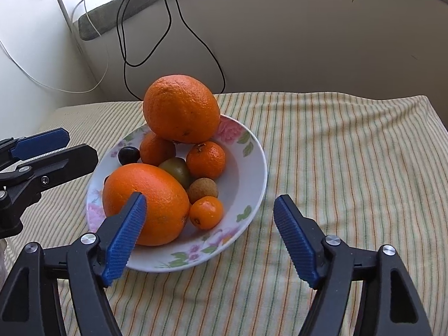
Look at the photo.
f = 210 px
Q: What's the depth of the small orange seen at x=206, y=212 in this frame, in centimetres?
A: 15.1 centimetres
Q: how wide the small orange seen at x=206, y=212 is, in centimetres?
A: 2.7 centimetres
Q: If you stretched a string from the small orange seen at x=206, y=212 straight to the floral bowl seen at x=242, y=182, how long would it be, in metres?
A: 0.044 metres
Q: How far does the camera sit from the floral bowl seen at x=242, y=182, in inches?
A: 7.0 inches
